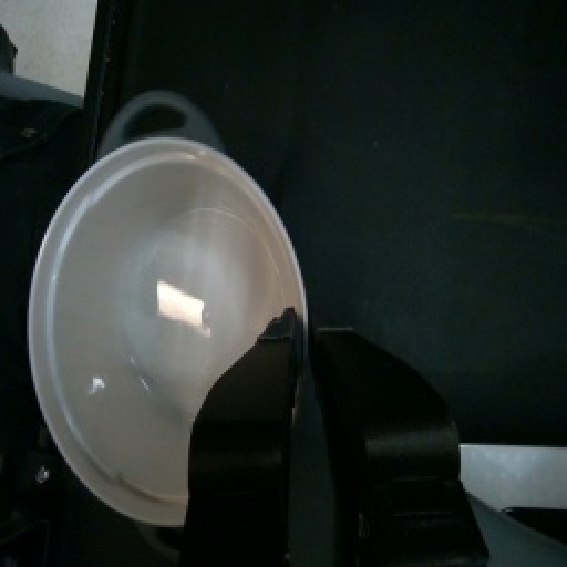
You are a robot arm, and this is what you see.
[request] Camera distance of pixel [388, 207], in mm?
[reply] 215 millimeters
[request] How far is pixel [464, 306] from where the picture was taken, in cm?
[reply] 20.8 centimeters
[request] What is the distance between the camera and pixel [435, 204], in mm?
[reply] 214 millimeters
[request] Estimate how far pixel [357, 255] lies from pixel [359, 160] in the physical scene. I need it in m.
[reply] 0.046 meters
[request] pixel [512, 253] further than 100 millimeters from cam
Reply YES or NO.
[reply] YES
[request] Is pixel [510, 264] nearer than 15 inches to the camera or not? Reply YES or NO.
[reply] YES
